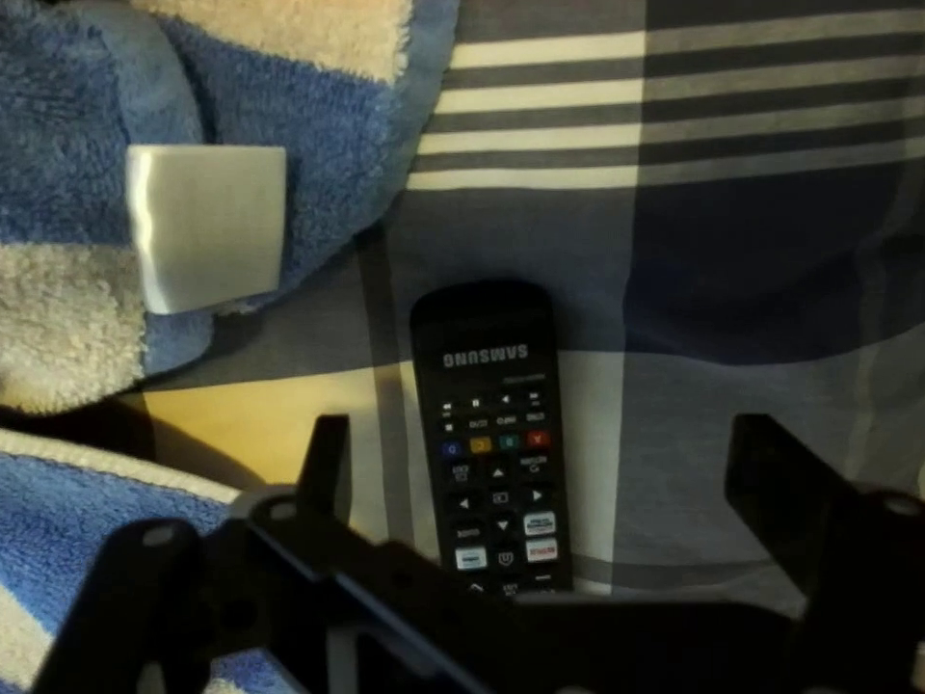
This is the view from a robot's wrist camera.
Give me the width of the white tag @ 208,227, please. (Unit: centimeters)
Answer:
3.4 cm
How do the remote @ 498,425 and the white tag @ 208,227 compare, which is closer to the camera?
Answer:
the white tag
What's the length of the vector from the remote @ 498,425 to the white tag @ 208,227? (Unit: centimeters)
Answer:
10.5 cm
